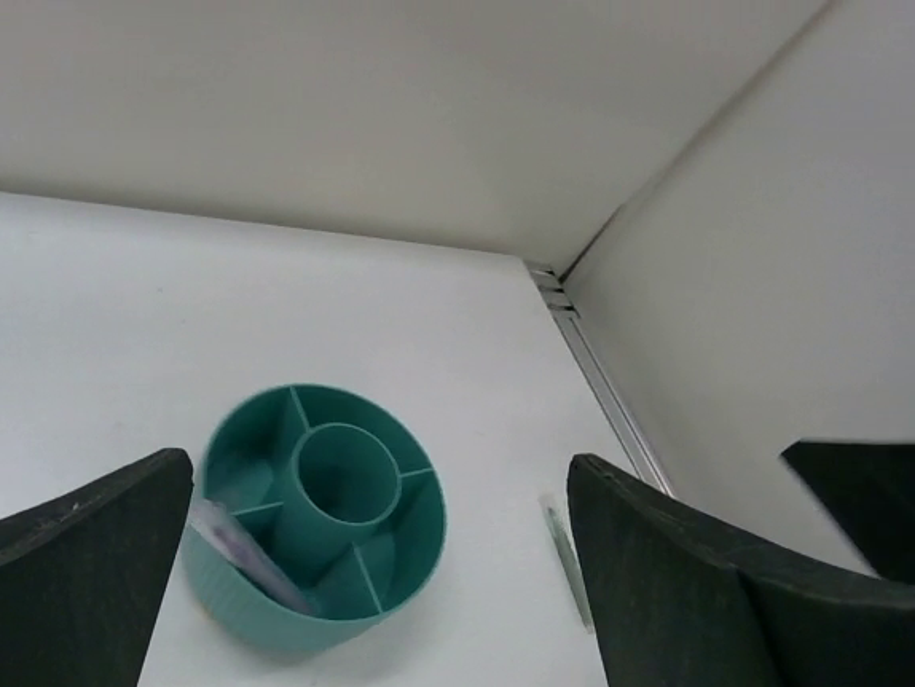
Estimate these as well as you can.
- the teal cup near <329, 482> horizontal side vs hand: left
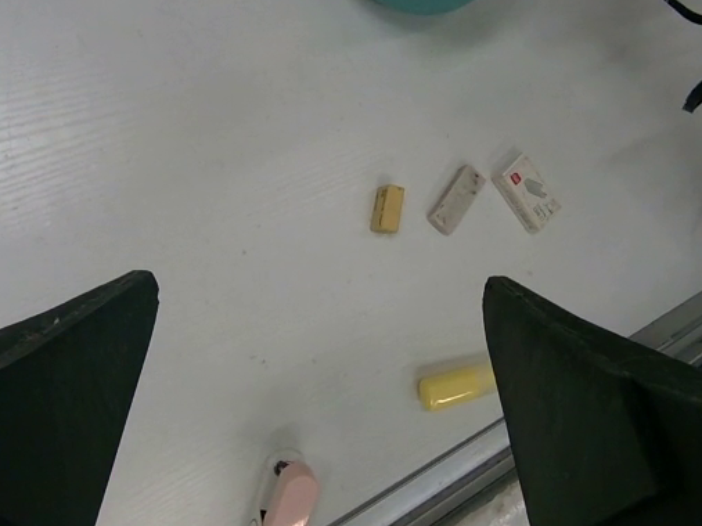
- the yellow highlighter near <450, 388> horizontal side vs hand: right
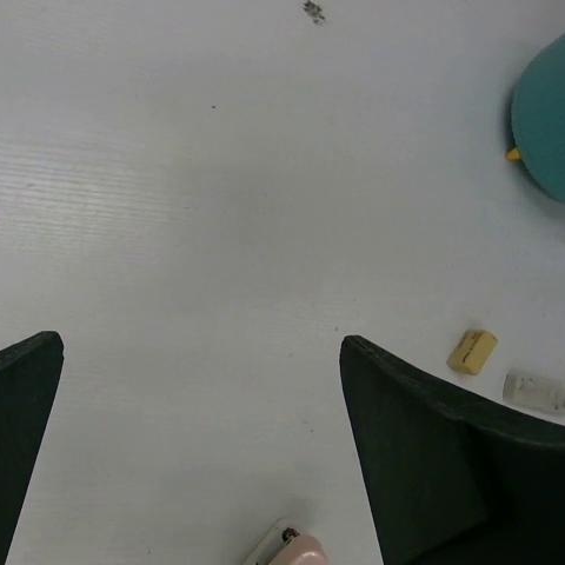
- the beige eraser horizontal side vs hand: right
